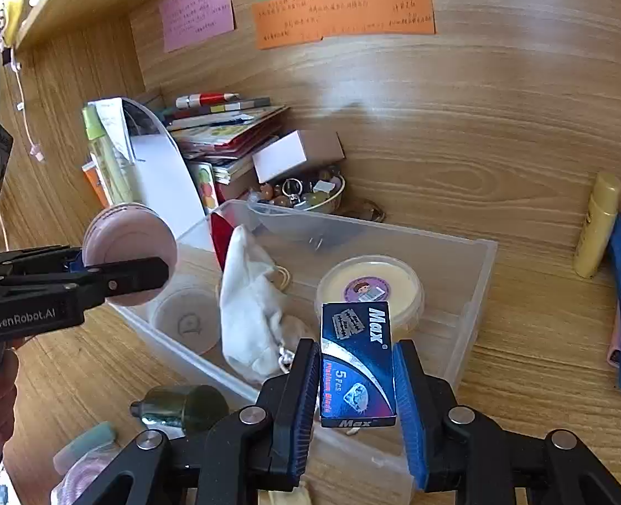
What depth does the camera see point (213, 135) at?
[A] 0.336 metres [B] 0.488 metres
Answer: [A] 0.336 metres
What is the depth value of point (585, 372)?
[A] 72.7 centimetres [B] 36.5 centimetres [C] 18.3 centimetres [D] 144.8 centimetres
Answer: [C] 18.3 centimetres
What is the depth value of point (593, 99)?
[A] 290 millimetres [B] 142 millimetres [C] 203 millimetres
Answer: [C] 203 millimetres
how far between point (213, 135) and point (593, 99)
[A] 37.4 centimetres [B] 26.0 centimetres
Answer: [A] 37.4 centimetres
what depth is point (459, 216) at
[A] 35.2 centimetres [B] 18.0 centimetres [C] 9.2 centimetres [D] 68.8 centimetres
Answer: [A] 35.2 centimetres
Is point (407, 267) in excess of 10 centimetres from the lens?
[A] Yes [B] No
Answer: [A] Yes
